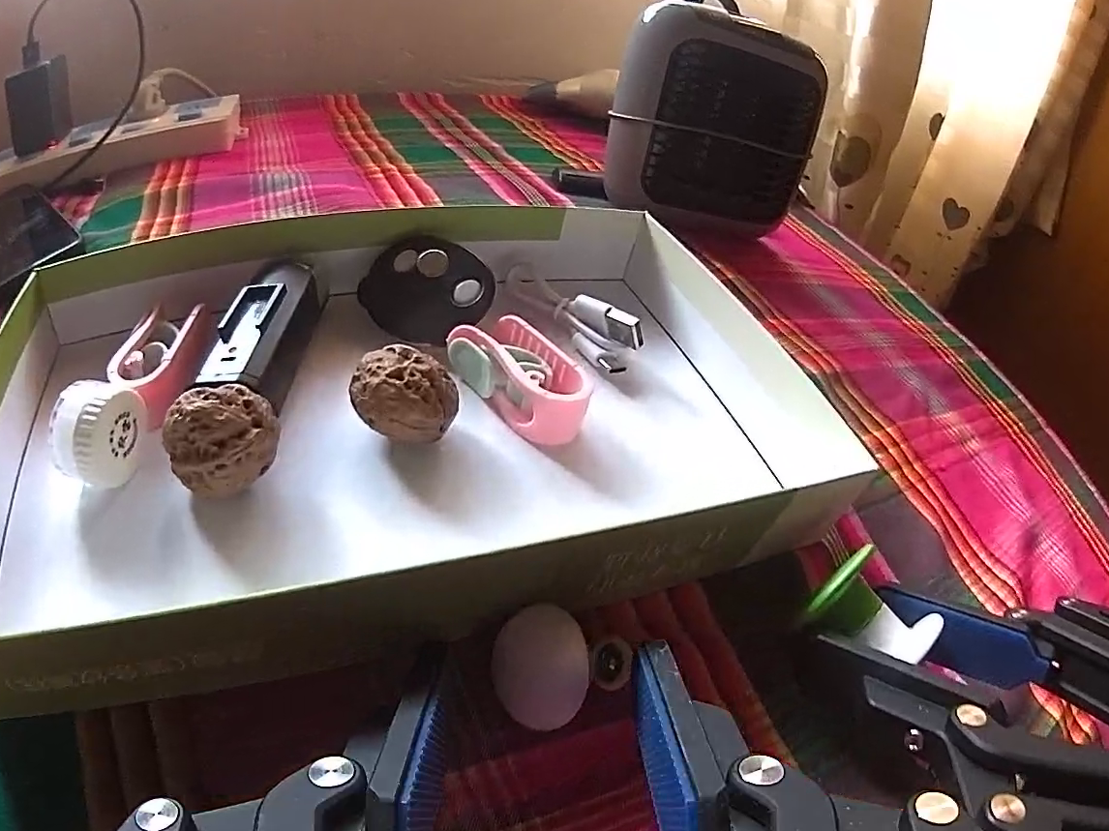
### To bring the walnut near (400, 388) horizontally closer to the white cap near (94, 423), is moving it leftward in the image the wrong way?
no

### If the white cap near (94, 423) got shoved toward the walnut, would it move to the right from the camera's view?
yes

